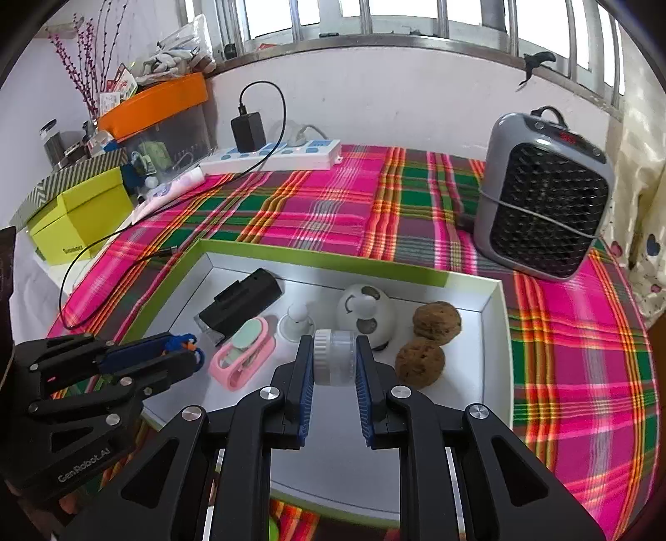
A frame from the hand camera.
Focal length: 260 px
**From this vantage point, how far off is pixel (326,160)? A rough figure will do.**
0.34 m

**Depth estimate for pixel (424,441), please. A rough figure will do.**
0.06 m

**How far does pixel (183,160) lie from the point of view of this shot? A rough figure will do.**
0.45 m

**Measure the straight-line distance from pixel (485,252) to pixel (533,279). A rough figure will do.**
0.06 m

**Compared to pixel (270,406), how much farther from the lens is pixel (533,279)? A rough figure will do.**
0.11 m

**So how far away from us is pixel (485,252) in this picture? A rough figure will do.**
0.19 m

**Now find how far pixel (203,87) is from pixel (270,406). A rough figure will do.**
0.62 m

